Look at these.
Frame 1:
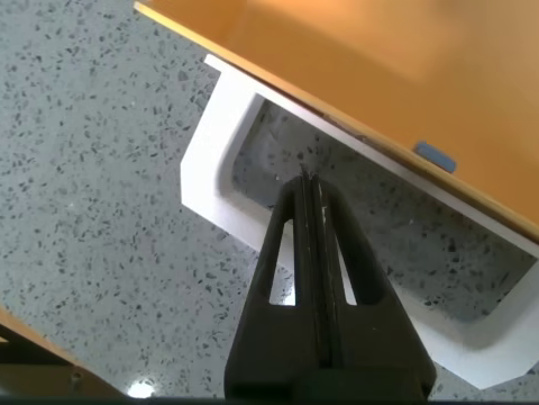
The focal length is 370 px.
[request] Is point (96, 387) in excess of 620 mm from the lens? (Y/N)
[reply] N
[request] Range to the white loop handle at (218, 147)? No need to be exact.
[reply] From the look of it, the white loop handle at (218, 147) is 135 mm from the camera.
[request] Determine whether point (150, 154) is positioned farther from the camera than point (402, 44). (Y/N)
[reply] Y
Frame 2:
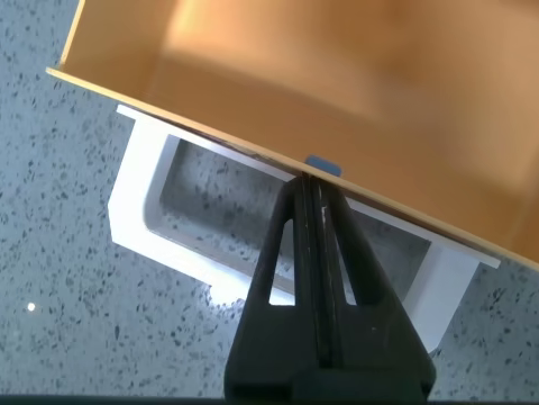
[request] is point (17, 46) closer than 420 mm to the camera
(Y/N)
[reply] Y
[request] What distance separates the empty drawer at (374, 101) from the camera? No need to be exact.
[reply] The photo places the empty drawer at (374, 101) at a depth of 154 mm.
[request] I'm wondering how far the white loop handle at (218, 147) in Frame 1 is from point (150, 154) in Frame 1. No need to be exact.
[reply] Measured in 3D, the distance from point (150, 154) in Frame 1 to the white loop handle at (218, 147) in Frame 1 is 58 mm.
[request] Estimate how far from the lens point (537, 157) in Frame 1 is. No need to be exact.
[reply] The distance from the camera to point (537, 157) in Frame 1 is 131 mm.
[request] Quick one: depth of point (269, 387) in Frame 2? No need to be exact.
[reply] From the look of it, point (269, 387) in Frame 2 is 65 mm from the camera.
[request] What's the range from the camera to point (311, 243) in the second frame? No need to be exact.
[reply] From the look of it, point (311, 243) in the second frame is 92 mm from the camera.
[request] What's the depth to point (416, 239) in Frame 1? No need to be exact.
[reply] From the look of it, point (416, 239) in Frame 1 is 157 mm from the camera.
